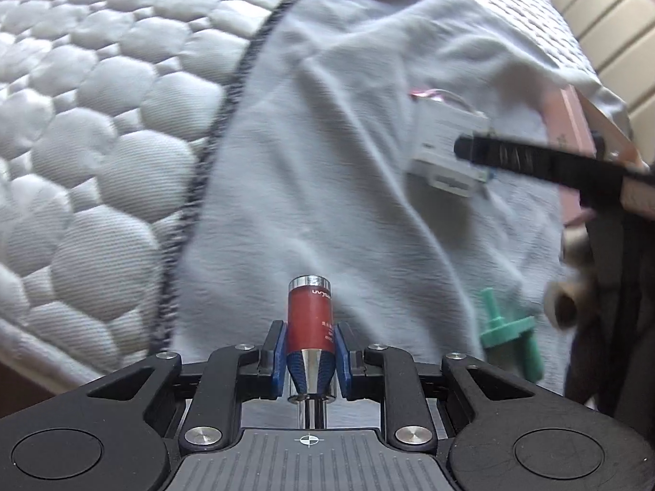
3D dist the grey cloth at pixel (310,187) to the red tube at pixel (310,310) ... 134mm
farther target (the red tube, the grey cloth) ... The grey cloth
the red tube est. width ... 17mm
